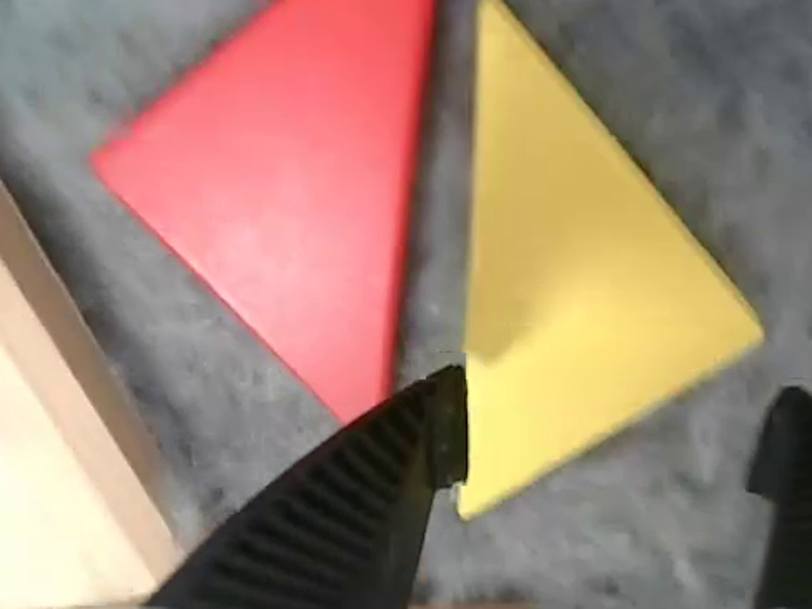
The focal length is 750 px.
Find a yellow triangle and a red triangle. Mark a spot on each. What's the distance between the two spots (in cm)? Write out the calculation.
Yellow triangle: pixel (581, 265), depth ≈ 13.1 cm
Red triangle: pixel (292, 192), depth ≈ 12.5 cm
Gap across the image ≈ 5.0 cm
Depth gap = 13.1 − 12.5 = 0.6 cm
Distance = √(gap across the image² + depth gap²) = √(5.0² + 0.6²) = 5.0 cm
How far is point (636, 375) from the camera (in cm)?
13.9
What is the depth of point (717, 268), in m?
0.130
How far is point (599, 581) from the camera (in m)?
0.170
